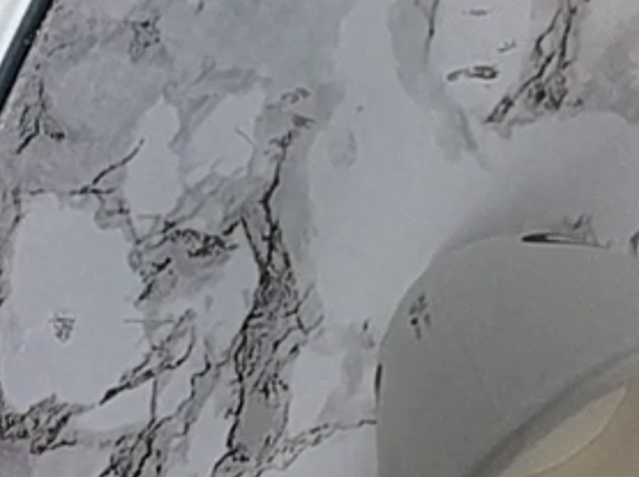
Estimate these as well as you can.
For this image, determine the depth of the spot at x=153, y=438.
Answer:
about 20.2cm
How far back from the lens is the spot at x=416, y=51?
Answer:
about 18.7cm
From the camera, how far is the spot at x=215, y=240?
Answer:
about 19.2cm
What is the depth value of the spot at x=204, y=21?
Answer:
about 18.0cm
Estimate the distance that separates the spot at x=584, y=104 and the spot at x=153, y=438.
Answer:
about 14.1cm
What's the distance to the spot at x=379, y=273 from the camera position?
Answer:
about 19.8cm
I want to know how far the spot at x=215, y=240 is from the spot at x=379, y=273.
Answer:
about 4.1cm
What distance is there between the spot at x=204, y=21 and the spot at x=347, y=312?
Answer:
about 7.9cm
